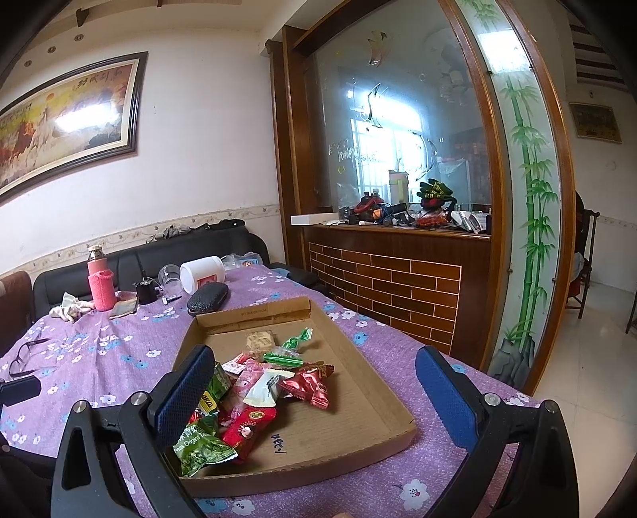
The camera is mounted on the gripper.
Query: When you look at this photo, can you tell me which of the two, the point at (253,184) or the point at (382,241), is positioned farther away from the camera that took it?
Result: the point at (253,184)
Query: Which is closer to the camera if you compare the point at (187,108) and the point at (206,430)?
Result: the point at (206,430)
Query: If I'm looking through this camera, how far away is the point at (310,436)? Use cm.
Result: 18.5 centimeters
Query: Is the point at (278,65) at a shallower depth than the point at (341,66)? Reply YES or NO.
Result: NO
Query: Now find how far the point at (253,184) is from the point at (187,108). Use cm.
Result: 88.5 centimeters
Query: What distance separates the point at (341,66) from the point at (206,430)? Use cm.
Result: 170.2 centimeters
Query: How far is the point at (310,436) from the point at (278,65)? Use cm.
Result: 222.3 centimeters
